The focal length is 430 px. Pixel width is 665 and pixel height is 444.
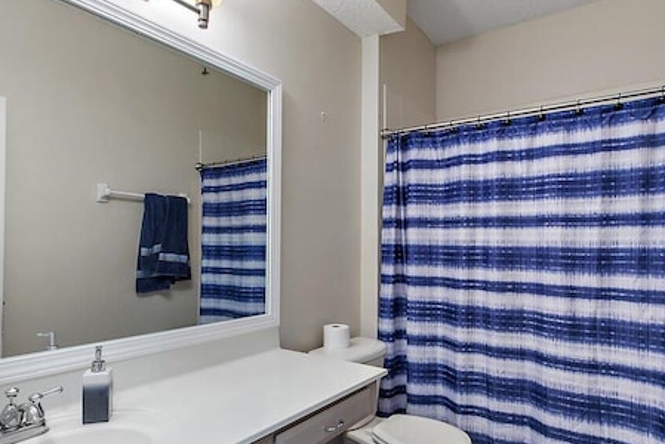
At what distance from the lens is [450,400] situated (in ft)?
6.94

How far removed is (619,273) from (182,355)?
5.61ft

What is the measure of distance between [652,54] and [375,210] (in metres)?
1.74

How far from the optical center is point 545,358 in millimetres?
1859

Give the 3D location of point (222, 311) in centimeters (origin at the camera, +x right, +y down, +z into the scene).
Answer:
(-41, 34, 160)

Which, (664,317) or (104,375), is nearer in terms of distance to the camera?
(104,375)

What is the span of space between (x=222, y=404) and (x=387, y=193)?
4.87ft

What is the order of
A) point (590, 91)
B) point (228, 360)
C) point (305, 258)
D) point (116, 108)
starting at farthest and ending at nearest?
point (590, 91), point (305, 258), point (228, 360), point (116, 108)

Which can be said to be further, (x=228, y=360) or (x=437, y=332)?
(x=437, y=332)

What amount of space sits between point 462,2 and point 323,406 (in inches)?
94.9

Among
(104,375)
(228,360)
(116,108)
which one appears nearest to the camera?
(104,375)

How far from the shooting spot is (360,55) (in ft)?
7.92

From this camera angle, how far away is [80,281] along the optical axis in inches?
47.5

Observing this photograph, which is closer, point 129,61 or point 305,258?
point 129,61

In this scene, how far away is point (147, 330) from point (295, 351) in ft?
2.28

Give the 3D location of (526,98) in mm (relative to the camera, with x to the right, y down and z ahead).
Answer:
(1232, -780, 2748)

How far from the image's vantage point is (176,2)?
1.41 m

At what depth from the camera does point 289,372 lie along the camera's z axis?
1454 mm

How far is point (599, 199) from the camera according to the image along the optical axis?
1.78 meters

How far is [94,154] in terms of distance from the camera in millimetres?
1255

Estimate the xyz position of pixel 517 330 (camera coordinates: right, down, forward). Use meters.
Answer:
(0.86, 0.51, 1.95)

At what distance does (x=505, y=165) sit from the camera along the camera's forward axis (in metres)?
2.02

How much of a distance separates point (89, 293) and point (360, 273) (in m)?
1.45
